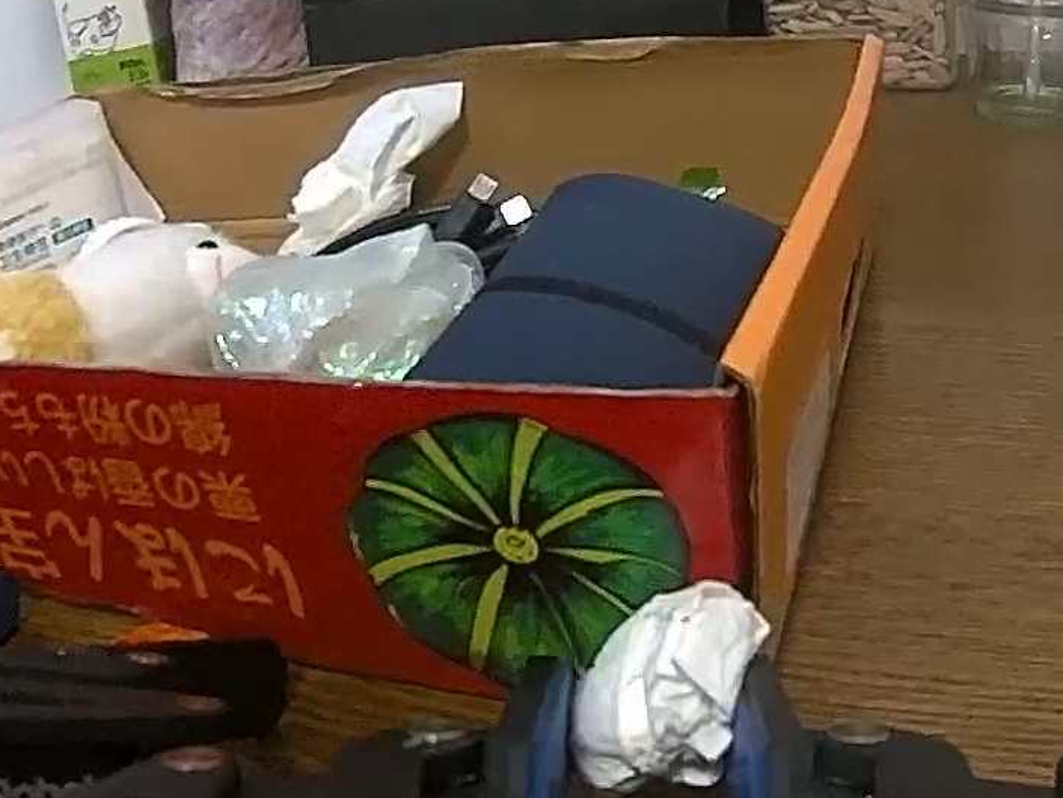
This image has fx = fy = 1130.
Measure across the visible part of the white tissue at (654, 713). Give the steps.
Real size ≈ 2.7 cm
Edges: (629, 788), (699, 583)
Apparent size = √((699 − 629)² + (788 − 583)²) = 217 px
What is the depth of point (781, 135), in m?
0.360
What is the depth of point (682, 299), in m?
0.243
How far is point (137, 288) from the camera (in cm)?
28.4
